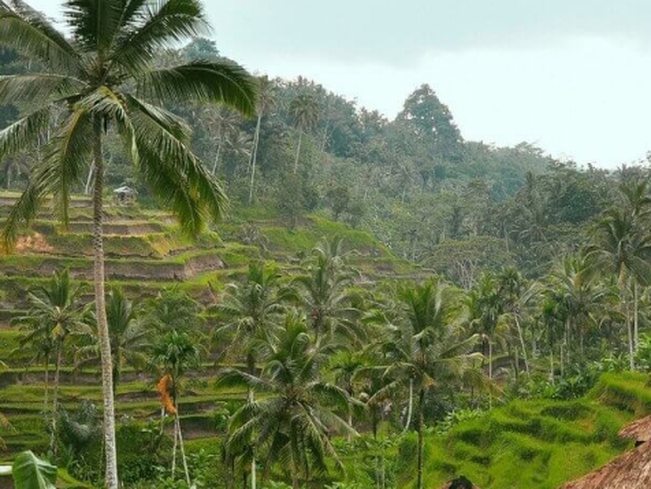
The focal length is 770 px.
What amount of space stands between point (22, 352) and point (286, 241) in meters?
34.6

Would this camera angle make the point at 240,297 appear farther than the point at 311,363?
Yes

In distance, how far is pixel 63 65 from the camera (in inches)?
533

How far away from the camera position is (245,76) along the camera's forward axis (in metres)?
13.6

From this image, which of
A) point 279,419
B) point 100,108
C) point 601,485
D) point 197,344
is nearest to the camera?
point 100,108

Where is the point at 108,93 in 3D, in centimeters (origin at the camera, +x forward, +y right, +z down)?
(1243, -349, -242)

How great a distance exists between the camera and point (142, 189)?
7833 cm

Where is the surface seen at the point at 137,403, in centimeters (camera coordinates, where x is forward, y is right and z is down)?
(4385, -1077, 910)

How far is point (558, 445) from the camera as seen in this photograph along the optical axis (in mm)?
31654

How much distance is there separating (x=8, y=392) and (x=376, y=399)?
2206cm

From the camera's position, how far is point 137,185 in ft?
244

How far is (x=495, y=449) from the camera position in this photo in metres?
33.4

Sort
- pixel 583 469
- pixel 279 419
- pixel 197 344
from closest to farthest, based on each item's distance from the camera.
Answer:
pixel 279 419 → pixel 583 469 → pixel 197 344

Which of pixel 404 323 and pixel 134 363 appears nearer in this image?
pixel 404 323

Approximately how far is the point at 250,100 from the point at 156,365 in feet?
81.4

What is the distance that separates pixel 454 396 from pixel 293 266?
23664 mm

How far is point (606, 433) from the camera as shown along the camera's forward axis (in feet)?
102

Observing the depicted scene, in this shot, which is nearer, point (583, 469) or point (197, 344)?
point (583, 469)

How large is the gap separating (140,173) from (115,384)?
29805 millimetres

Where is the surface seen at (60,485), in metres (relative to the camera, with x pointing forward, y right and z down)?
(29.44, -10.18, 9.27)

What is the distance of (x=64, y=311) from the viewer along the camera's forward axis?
3666 cm

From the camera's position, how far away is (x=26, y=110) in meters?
13.6

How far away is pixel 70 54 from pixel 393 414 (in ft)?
125
